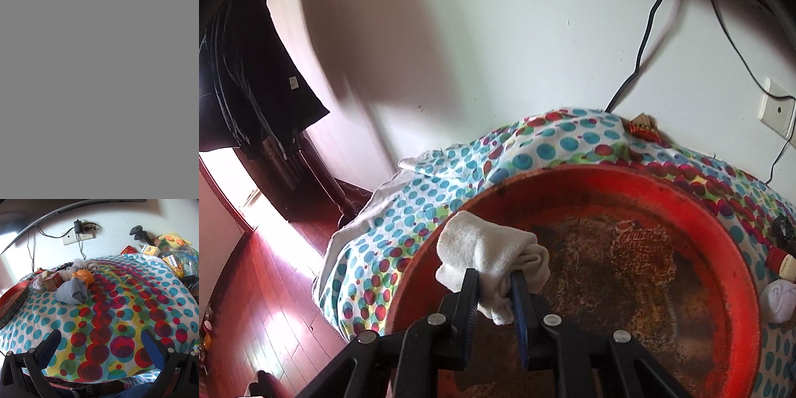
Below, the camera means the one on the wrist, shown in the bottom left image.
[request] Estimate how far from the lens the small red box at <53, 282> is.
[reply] Maybe 26.0 centimeters.
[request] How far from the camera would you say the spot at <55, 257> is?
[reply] 49.6 centimeters, roughly.
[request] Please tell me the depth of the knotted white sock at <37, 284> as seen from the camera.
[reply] Somewhere near 26.5 centimeters.
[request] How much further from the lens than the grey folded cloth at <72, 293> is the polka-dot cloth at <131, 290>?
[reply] Roughly 4.5 centimeters.
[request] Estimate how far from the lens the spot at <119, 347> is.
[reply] 11.7 centimeters or so.
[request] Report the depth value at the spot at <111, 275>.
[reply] About 28.1 centimeters.
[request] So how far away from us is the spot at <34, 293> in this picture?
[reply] It's 30.1 centimeters away.
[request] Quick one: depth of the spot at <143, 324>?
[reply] It's about 13.8 centimeters away.
